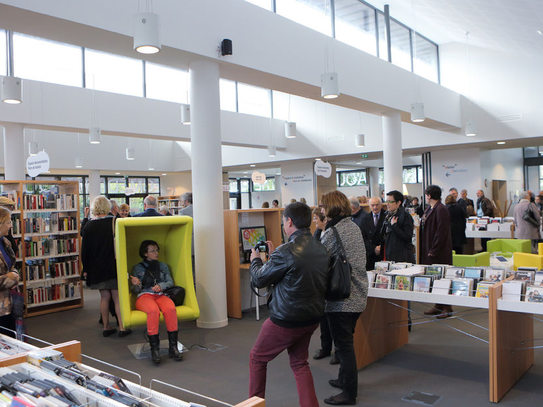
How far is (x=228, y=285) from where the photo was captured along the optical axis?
657cm

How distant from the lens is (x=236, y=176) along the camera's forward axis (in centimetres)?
2292

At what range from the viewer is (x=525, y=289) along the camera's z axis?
3.46 m

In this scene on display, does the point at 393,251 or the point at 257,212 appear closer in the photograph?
the point at 393,251

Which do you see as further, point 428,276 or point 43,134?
point 43,134

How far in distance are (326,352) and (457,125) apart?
10.0 metres

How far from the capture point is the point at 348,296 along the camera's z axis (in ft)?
10.7

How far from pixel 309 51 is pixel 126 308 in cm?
523

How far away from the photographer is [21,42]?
1059 centimetres

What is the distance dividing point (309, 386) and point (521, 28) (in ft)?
24.9

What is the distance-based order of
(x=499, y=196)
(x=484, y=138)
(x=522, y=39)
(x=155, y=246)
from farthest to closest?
(x=499, y=196)
(x=484, y=138)
(x=522, y=39)
(x=155, y=246)

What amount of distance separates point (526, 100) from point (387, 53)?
418cm

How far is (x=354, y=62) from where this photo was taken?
351 inches

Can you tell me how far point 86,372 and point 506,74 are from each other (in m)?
13.2

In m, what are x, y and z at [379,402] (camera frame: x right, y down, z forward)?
(0.81, 1.50, 3.53)

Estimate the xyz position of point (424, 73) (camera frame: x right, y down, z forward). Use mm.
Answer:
(4185, -3555, 12756)

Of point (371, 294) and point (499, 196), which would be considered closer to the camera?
point (371, 294)

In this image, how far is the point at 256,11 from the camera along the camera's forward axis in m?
6.91

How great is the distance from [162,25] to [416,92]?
7283mm

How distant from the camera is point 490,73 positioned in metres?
12.7

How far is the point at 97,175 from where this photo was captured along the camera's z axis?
16524 mm

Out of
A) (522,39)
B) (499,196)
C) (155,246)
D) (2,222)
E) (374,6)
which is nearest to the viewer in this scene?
(2,222)

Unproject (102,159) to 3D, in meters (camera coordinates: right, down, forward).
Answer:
(-5.79, -1.50, 16.18)
